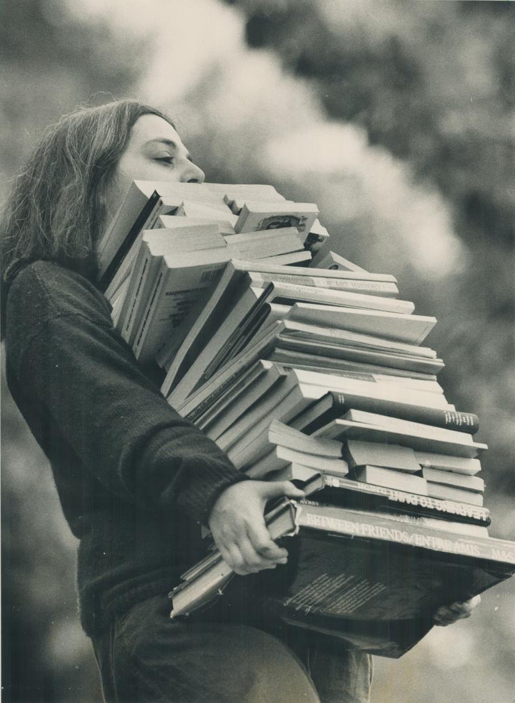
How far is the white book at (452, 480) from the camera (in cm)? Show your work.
Edges: (421, 472), (484, 486)
Actual size ≈ 8.9 cm
Size in the image = √((484 − 421)² + (486 − 472)²) = 65 px
Focal length ≈ 2100 px
Distance = focal length × actual size ÷ size in the image = 2100 × 8.9 ÷ 65 = 287.5 cm
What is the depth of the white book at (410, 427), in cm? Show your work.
Edges: (344, 415), (475, 443)
Actual size ≈ 18.3 cm
Size in the image = √((475 − 344)² + (443 − 415)²) = 134 px
Distance = focal length × actual size ÷ size in the image = 2100 × 18.3 ÷ 134 = 286.8 cm
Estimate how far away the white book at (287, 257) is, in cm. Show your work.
Edges: (257, 262), (310, 252)
Actual size ≈ 8.1 cm
Size in the image = √((310 − 257)² + (262 − 252)²) = 54 px
Distance = focal length × actual size ÷ size in the image = 2100 × 8.1 ÷ 54 = 315.0 cm
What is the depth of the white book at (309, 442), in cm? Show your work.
Edges: (268, 430), (342, 455)
Actual size ≈ 10.5 cm
Size in the image = √((342 − 268)² + (455 − 430)²) = 78 px
Distance = focal length × actual size ÷ size in the image = 2100 × 10.5 ÷ 78 = 282.7 cm
